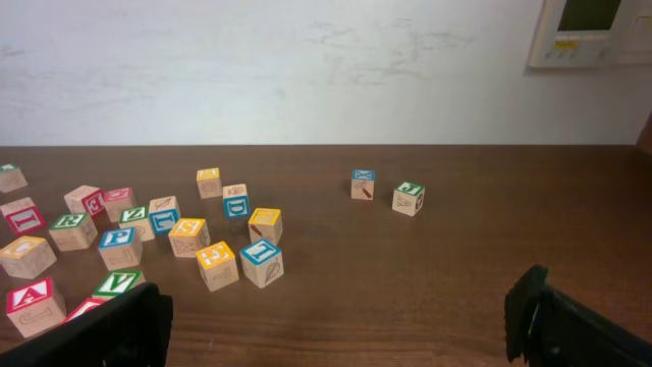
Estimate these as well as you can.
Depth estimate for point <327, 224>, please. 415 mm
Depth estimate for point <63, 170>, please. 551 mm
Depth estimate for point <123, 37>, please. 547 mm
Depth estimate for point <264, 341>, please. 275 mm
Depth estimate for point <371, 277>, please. 336 mm
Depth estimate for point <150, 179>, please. 523 mm
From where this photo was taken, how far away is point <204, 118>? 616 mm
